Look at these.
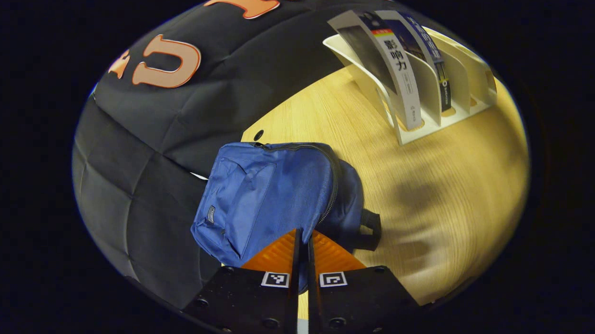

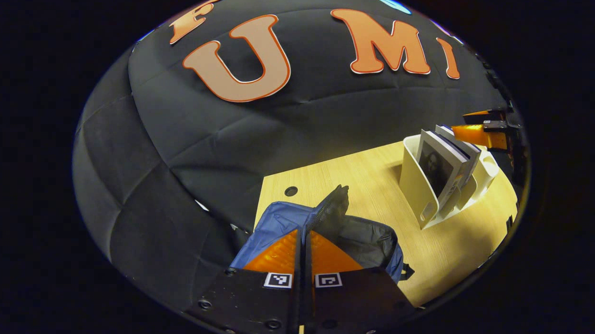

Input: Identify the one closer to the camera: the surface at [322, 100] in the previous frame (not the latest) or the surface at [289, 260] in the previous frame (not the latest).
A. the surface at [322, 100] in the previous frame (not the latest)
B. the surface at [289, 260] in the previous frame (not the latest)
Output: B
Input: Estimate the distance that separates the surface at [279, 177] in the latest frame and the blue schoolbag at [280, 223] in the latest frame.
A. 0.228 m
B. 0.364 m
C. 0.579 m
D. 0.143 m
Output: B
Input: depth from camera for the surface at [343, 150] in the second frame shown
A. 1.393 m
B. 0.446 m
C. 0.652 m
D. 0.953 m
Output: C
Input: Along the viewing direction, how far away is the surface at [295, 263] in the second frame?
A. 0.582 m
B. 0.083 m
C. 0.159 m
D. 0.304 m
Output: B
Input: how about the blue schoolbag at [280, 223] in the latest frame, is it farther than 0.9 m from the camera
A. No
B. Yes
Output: A
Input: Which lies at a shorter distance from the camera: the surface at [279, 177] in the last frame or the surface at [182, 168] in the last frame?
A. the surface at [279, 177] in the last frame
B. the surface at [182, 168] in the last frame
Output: B
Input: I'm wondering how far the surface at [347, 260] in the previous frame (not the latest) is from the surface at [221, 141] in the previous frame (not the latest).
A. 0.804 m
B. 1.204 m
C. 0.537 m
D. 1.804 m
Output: A
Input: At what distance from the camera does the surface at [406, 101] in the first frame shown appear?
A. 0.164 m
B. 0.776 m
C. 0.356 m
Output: A
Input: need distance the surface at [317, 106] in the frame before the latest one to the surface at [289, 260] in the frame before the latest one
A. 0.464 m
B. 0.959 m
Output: A
